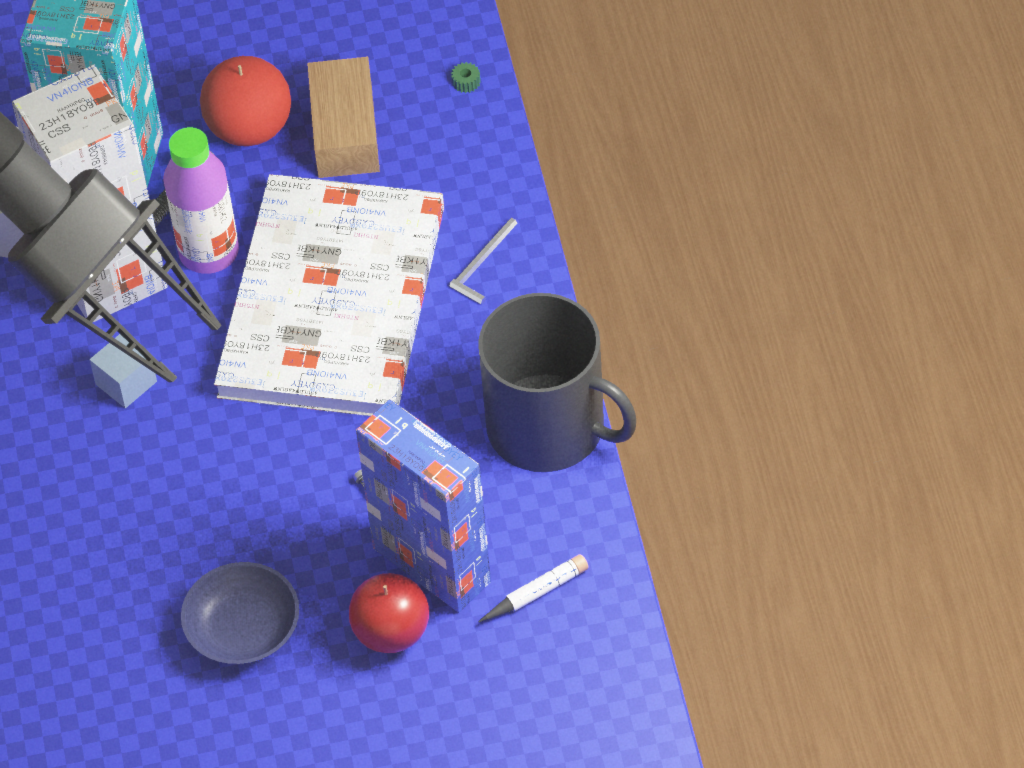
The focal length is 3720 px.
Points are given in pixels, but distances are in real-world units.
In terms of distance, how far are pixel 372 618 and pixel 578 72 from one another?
57.15 inches

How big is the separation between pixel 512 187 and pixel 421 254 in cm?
10.9

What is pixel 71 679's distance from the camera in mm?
2784

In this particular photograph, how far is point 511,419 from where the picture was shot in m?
2.821

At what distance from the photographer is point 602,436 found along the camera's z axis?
285.3cm

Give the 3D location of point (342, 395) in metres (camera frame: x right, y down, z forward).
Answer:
(-0.132, 0.009, 2.896)

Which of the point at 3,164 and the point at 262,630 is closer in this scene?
the point at 3,164

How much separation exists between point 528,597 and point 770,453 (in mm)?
1035

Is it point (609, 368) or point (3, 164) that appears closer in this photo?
point (3, 164)

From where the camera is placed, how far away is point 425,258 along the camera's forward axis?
2968 mm

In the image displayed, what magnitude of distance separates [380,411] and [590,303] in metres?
1.218

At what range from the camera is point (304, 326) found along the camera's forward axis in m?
2.935

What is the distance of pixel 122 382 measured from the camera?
9.503 feet

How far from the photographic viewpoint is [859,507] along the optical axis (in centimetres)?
375.2

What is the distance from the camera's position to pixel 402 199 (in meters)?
3.002

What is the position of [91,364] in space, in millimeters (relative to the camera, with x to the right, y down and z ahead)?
(-329, -15, 2913)

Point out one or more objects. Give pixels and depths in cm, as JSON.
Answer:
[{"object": "gear", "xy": [465, 77], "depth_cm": 309.6}, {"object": "bowl", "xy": [240, 612], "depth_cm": 280.6}]
